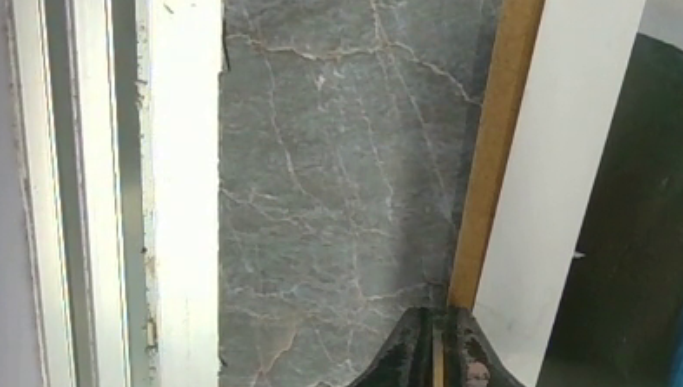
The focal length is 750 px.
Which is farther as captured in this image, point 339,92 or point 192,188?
point 192,188

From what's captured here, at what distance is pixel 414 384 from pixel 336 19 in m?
0.071

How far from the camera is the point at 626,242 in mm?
133

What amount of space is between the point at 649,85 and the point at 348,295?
7.3 cm

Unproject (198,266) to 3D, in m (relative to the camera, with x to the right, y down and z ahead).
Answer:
(-0.032, 0.017, 0.181)

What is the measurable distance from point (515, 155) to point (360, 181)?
0.031 metres

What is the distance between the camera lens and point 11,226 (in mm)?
238

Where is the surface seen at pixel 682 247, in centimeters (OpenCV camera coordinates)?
(6.2, 1.0, 13.0)

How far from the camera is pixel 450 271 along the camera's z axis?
0.487 ft

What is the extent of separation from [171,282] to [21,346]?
0.091 meters

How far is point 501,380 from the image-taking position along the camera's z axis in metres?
0.100

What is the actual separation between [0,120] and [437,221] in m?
0.141

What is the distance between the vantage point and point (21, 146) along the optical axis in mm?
233

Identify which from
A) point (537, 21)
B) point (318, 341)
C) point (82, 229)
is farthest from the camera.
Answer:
point (82, 229)

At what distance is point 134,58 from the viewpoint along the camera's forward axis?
7.01 inches

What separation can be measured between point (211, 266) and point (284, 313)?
22 millimetres

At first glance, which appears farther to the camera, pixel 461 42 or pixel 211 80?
pixel 211 80

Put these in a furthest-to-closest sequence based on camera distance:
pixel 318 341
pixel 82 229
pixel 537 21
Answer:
pixel 82 229 → pixel 318 341 → pixel 537 21

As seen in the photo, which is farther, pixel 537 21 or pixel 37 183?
pixel 37 183

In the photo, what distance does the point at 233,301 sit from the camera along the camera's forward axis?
6.57 inches

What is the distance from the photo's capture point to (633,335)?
0.453 feet

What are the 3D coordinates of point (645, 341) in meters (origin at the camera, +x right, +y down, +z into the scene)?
(0.059, 0.029, 0.138)

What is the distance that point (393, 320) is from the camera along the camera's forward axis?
156 millimetres
